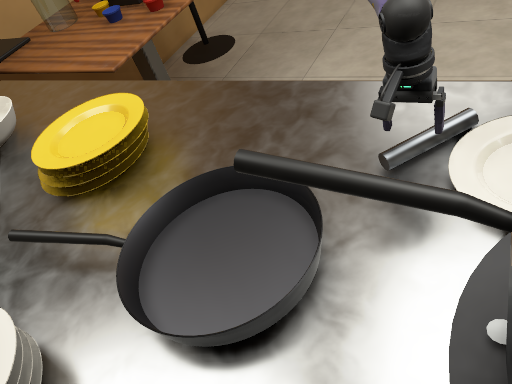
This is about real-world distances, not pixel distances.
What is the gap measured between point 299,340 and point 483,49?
243.0cm

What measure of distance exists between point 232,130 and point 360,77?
6.100ft

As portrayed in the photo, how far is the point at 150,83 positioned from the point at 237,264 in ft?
2.407

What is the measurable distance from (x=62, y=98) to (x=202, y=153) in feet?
2.134

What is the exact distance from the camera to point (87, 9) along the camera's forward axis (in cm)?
239.0

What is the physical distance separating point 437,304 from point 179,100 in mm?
787

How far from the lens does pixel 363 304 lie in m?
0.575

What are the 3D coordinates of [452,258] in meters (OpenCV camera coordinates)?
(0.257, 0.087, 0.585)

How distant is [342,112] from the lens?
880 mm

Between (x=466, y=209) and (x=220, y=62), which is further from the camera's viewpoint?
(x=220, y=62)

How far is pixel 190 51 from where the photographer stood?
3.569m

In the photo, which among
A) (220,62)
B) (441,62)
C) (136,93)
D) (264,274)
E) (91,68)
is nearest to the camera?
(264,274)

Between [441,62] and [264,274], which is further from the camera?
[441,62]

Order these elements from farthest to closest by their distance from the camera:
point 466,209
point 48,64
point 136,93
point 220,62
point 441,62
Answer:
1. point 220,62
2. point 441,62
3. point 48,64
4. point 136,93
5. point 466,209

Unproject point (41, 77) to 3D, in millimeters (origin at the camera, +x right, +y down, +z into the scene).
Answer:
(-1285, -686, 2680)

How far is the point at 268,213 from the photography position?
0.733 meters

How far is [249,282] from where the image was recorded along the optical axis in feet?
2.116

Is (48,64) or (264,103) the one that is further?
(48,64)

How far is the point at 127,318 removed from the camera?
66.9cm

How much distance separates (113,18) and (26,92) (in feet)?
2.613

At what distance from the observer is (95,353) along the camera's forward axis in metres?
0.640

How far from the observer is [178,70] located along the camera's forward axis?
338.1cm

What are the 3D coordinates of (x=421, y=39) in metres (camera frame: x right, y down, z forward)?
(0.220, -0.203, 0.595)
